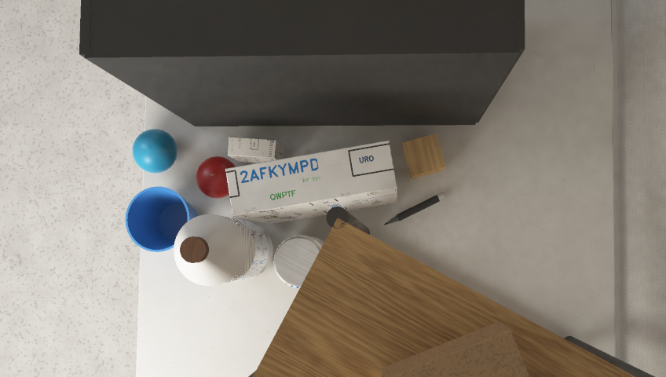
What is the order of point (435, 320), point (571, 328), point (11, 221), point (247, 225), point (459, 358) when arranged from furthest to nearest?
point (11, 221) → point (571, 328) → point (247, 225) → point (435, 320) → point (459, 358)

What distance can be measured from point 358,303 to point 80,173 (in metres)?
1.394

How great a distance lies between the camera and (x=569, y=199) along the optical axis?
3.917 ft

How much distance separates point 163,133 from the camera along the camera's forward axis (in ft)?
3.939

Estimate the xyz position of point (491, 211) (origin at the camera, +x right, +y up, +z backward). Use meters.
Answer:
(0.235, -0.034, -1.201)

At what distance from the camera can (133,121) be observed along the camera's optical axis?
6.278 feet

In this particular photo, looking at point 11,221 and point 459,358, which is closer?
point 459,358

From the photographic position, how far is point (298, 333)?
67.3 cm

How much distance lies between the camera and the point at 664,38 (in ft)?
3.373

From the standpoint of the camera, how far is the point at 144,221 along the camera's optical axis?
1.186 metres

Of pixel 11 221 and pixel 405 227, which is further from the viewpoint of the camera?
pixel 11 221

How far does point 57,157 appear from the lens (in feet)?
6.303

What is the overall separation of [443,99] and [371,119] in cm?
18.1

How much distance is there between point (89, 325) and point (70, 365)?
102 millimetres

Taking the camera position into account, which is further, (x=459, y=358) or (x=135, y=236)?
(x=135, y=236)

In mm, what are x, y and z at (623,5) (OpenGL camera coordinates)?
(436, 275, -1213)

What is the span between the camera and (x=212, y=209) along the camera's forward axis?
1.234 m

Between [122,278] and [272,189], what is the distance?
105.7 cm

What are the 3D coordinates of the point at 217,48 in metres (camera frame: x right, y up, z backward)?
(-0.113, 0.138, -0.795)

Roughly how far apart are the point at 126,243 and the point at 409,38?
1273 mm

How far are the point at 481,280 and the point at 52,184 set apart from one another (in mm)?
1151

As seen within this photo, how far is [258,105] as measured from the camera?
3.489 ft

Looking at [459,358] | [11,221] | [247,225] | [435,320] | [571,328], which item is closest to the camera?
[459,358]
